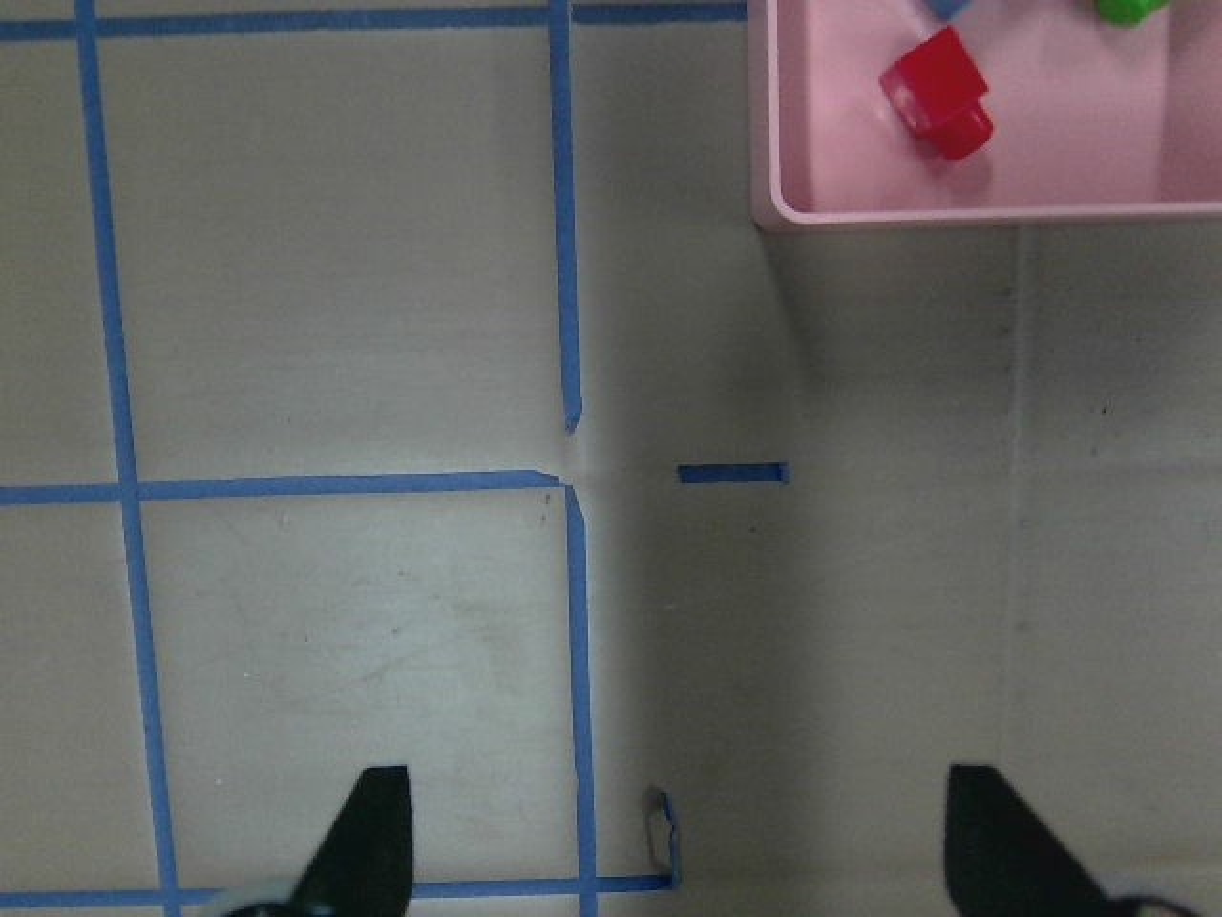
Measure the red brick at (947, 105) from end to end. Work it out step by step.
True size ≈ 5.9 cm
Edges: (911, 51), (977, 149)
Size in pixels = √((977 - 911)² + (149 - 51)²) = 118 px
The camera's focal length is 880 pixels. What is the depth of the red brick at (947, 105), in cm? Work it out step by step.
Depth = focal length · true size / size in pixels = 880 · 5.9 / 118 = 44.0 cm
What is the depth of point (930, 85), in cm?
42.3
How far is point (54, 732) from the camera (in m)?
0.494
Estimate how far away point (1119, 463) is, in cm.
48.0
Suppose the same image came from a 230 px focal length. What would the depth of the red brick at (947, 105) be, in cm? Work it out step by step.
Depth = focal length · true size / size in pixels = 230 · 5.9 / 118 = 11.5 cm
